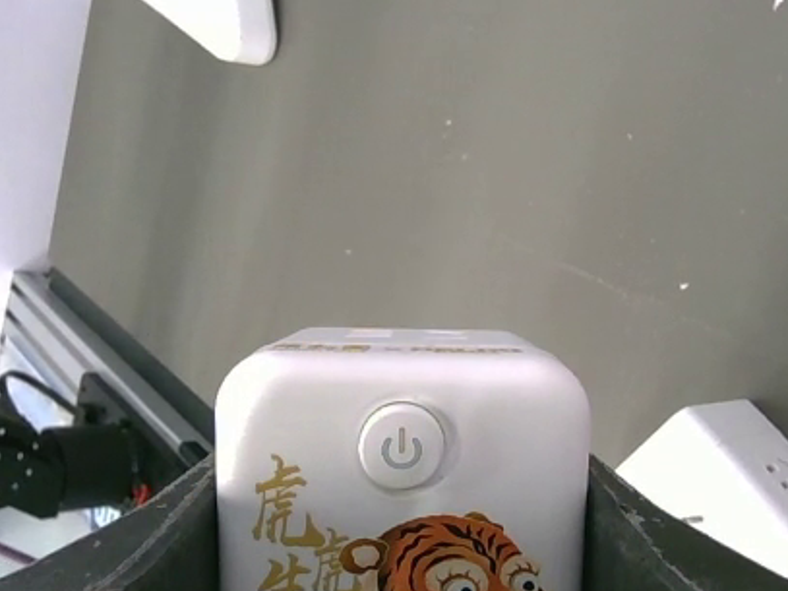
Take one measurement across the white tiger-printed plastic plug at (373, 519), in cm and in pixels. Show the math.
True size ≈ 5.4 cm
Edge pixels: (219, 516), (581, 524)
Apparent size = √((581 - 219)² + (524 - 516)²) = 362 px
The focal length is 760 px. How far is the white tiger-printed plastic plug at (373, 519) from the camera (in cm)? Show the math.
Depth = focal length × true size / apparent size = 760 × 5.4 / 362 = 11.3 cm
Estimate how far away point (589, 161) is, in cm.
32.1
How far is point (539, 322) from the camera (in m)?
0.339
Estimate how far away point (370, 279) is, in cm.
41.2
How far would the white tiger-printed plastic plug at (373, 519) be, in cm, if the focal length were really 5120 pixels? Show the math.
Depth = focal length × true size / apparent size = 5120 × 5.4 / 362 = 76.4 cm
